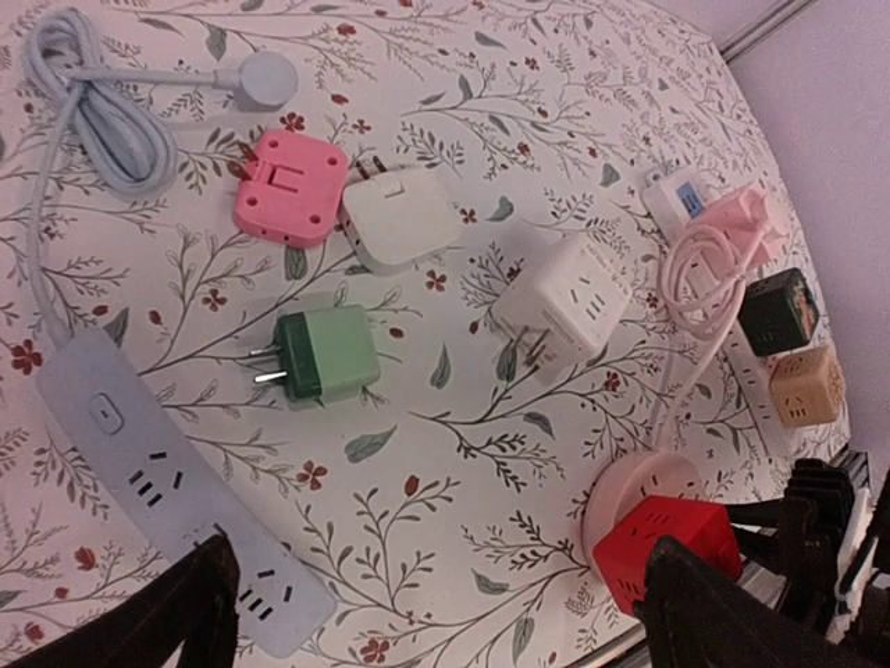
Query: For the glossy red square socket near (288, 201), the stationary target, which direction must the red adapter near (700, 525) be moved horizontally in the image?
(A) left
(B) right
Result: A
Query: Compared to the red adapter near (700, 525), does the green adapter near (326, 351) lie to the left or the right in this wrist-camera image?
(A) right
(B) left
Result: B
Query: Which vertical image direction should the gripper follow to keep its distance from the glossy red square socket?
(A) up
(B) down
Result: B
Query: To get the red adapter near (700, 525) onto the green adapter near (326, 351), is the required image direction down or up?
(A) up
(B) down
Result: A
